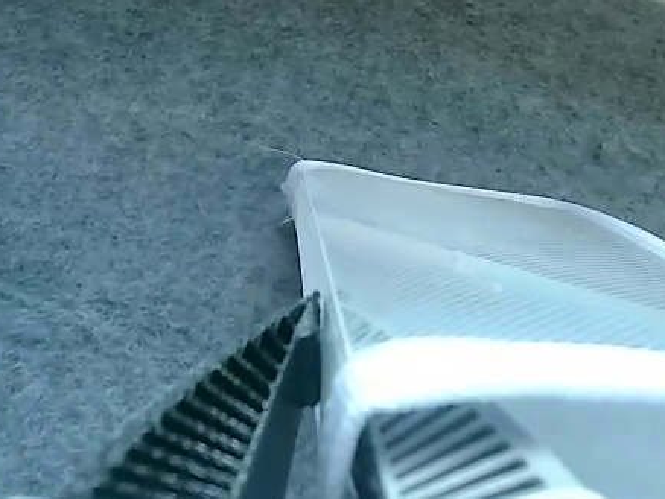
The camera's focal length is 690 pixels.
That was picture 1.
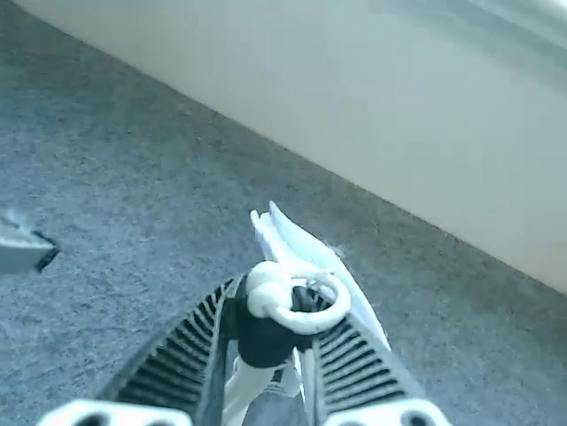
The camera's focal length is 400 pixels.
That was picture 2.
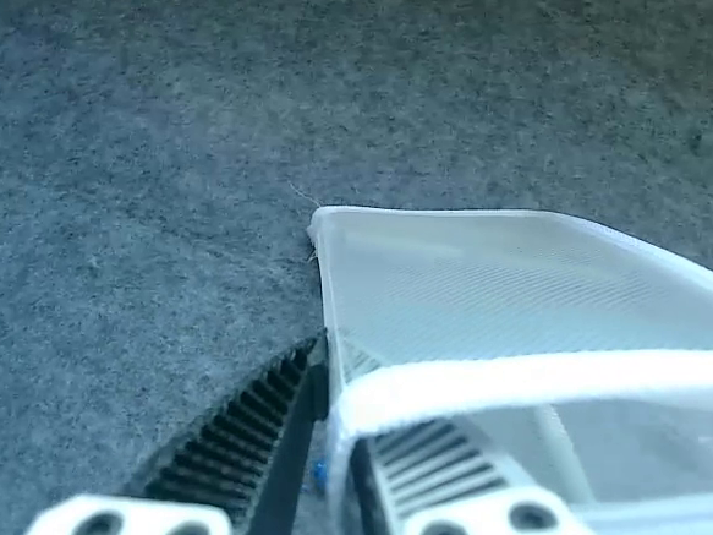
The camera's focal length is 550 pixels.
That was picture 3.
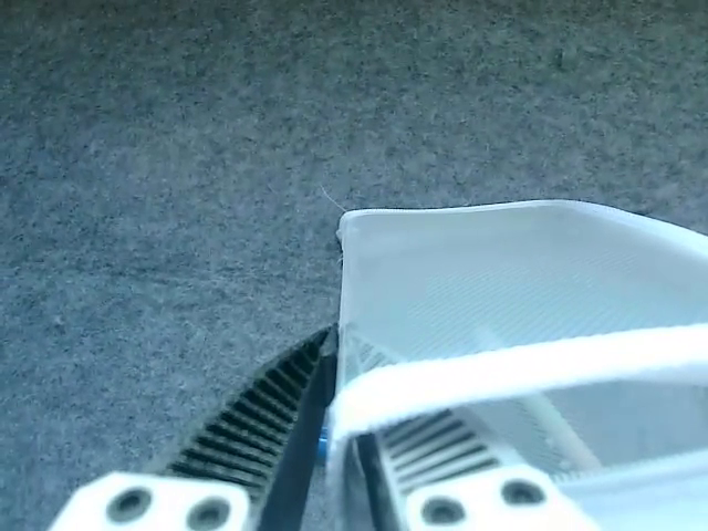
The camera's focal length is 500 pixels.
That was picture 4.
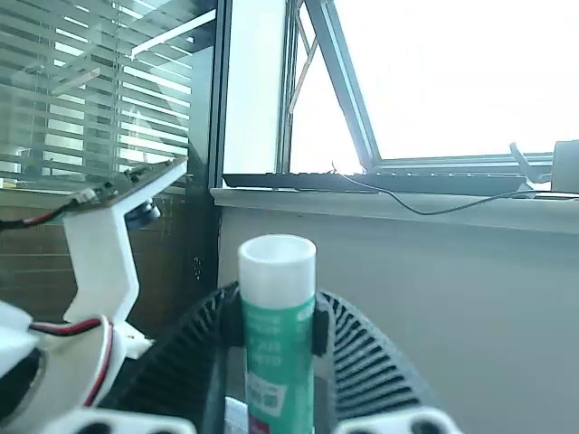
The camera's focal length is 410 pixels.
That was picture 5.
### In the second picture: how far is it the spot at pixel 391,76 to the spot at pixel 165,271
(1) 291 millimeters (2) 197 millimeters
1

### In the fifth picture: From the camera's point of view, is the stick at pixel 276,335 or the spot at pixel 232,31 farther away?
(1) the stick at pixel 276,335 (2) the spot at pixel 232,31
2

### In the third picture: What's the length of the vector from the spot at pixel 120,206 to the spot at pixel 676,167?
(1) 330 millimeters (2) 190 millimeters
1

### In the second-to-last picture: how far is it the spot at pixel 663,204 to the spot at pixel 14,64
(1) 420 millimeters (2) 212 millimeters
1

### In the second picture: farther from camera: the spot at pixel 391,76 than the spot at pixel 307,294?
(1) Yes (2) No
1

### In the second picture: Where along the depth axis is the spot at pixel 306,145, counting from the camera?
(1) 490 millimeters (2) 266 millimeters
1

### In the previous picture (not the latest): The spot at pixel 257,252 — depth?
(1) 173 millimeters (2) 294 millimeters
2

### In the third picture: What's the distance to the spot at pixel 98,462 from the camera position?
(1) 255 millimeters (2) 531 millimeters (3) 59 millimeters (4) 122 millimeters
1

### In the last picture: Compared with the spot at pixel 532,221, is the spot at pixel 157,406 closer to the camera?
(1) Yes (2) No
1

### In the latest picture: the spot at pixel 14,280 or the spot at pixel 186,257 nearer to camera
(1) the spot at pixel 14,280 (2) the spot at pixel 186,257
1

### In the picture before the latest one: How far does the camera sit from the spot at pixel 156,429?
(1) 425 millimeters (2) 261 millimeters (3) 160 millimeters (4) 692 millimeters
2

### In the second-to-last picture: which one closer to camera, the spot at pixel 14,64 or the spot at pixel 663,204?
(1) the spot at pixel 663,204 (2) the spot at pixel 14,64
1

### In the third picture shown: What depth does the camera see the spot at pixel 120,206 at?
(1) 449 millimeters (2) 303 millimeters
2

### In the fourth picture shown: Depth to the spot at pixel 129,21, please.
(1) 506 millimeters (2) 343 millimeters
2

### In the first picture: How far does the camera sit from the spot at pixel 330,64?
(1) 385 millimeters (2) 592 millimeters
1

